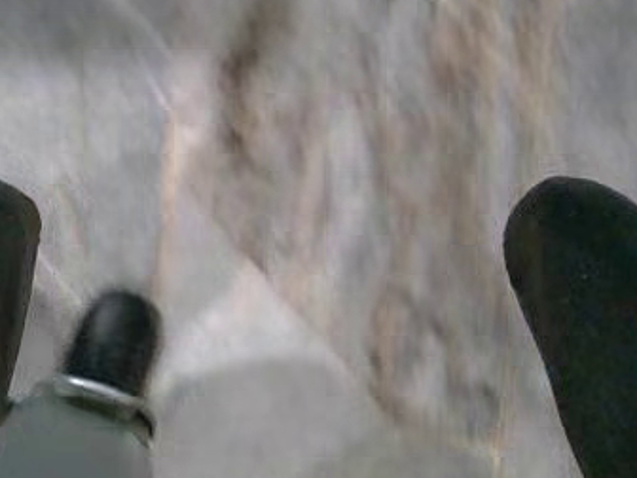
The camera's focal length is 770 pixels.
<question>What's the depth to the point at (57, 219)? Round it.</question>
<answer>approximately 24 inches</answer>
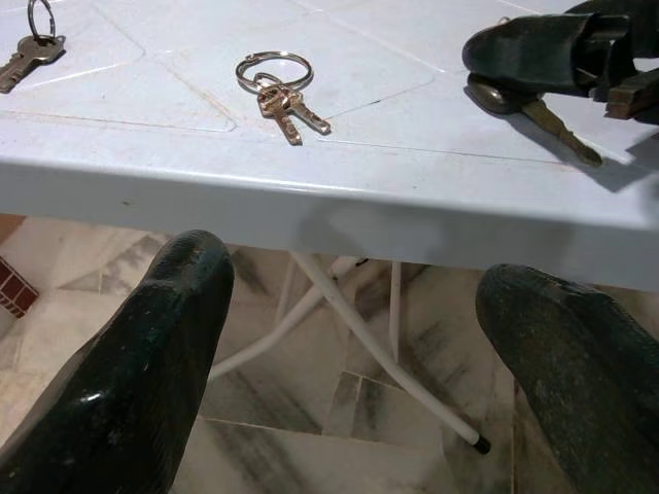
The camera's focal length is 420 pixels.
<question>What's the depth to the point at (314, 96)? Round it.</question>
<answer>approximately 9 inches</answer>
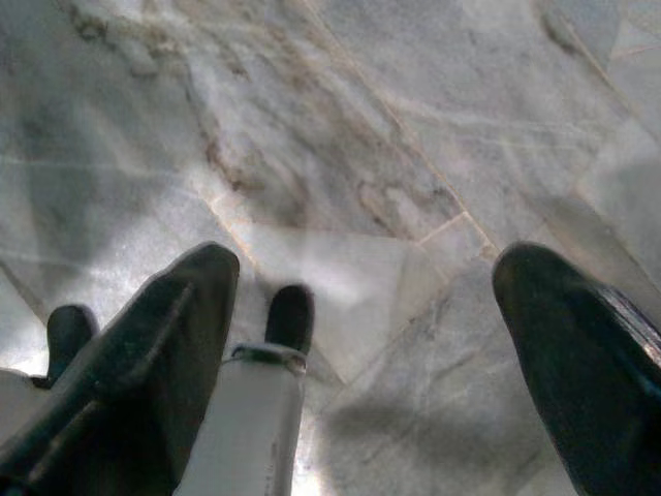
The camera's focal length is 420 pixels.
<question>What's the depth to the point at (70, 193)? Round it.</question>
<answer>approximately 25 inches</answer>
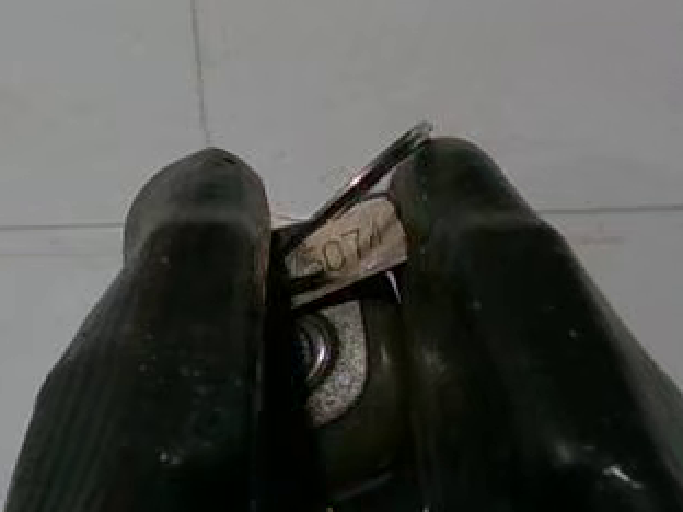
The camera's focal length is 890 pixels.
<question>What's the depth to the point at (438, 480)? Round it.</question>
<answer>approximately 3 inches</answer>
